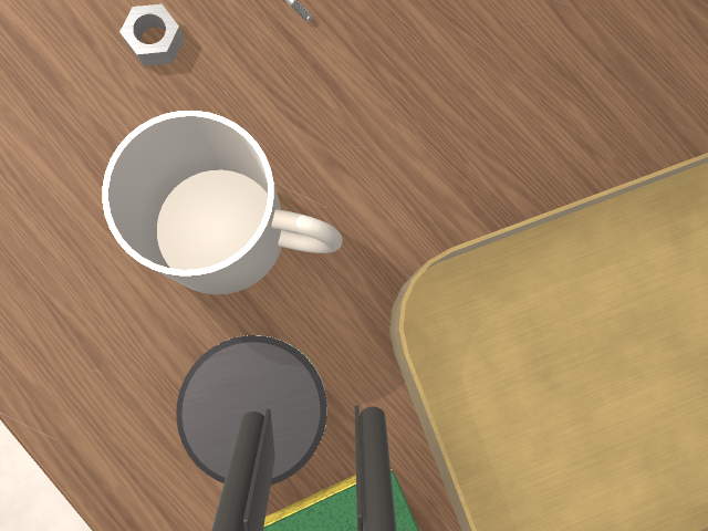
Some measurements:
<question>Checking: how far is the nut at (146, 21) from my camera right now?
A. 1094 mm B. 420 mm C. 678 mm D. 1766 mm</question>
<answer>B. 420 mm</answer>
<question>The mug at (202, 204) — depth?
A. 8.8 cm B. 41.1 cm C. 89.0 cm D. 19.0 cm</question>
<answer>B. 41.1 cm</answer>
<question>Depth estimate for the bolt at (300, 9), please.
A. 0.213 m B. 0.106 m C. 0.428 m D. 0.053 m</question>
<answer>C. 0.428 m</answer>
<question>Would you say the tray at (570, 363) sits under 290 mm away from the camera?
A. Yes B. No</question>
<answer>B. No</answer>
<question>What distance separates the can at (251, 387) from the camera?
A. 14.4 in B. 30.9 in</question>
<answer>A. 14.4 in</answer>
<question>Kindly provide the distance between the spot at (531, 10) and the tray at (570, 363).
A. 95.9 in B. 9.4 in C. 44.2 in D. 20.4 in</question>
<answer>B. 9.4 in</answer>
